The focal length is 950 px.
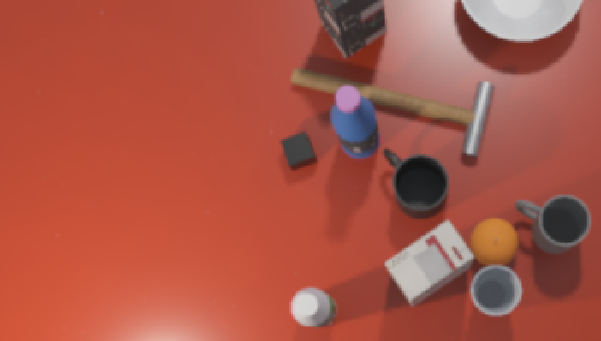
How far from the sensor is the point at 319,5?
136.4 cm

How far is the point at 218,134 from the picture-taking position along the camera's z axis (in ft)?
4.789

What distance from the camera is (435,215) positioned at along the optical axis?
1.391 metres

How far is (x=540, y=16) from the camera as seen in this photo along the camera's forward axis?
56.05 inches

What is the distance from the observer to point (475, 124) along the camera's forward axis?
138.5 centimetres

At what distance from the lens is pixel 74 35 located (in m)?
1.518

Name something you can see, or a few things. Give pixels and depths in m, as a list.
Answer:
- box [430, 263]: 1.216 m
- cup [495, 290]: 1.357 m
